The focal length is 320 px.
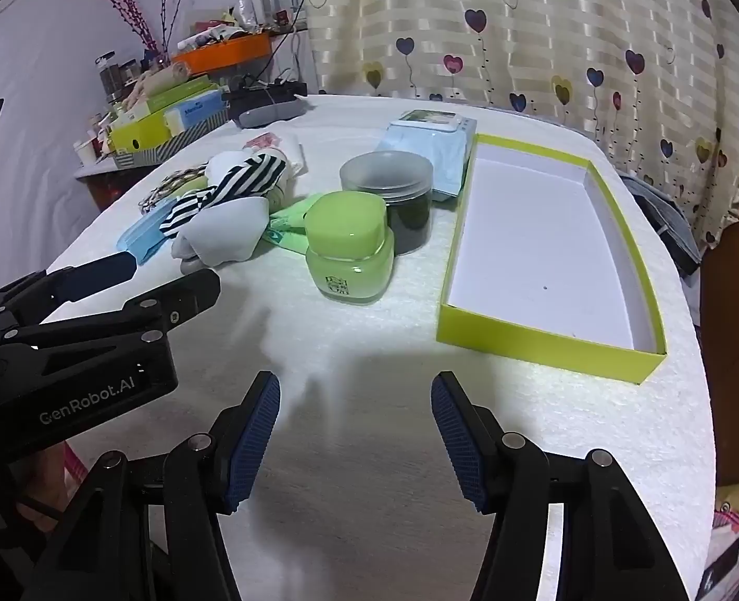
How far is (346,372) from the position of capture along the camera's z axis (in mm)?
180

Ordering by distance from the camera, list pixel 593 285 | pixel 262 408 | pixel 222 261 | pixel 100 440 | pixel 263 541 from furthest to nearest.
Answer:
1. pixel 222 261
2. pixel 593 285
3. pixel 100 440
4. pixel 263 541
5. pixel 262 408

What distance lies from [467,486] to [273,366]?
13.9cm

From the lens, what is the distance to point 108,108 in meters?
0.686

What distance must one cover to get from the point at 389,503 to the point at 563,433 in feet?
0.329

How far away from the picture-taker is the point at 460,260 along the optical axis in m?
0.231

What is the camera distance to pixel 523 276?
217 millimetres

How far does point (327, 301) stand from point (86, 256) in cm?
35.1

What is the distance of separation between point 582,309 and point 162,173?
596mm

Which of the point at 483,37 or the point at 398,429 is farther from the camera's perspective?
the point at 483,37

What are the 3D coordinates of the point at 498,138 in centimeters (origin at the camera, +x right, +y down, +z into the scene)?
(15.5, -19.0, 32.4)

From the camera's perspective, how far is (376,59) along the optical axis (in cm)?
61.4

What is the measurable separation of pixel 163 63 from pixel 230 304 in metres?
1.076

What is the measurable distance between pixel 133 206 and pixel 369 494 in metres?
0.474

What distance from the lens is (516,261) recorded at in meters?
0.228

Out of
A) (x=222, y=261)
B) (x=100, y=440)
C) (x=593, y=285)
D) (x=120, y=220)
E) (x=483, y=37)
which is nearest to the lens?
(x=100, y=440)

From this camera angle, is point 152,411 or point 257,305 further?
point 257,305

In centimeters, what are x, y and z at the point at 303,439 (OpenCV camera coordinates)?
(-3.3, 7.2, 15.3)

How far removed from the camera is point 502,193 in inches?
11.59

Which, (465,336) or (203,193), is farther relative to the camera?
(203,193)

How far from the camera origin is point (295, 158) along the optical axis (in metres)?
0.342

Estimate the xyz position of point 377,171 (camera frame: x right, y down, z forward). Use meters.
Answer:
(0.007, -0.095, 0.224)

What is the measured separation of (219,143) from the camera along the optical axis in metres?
0.482
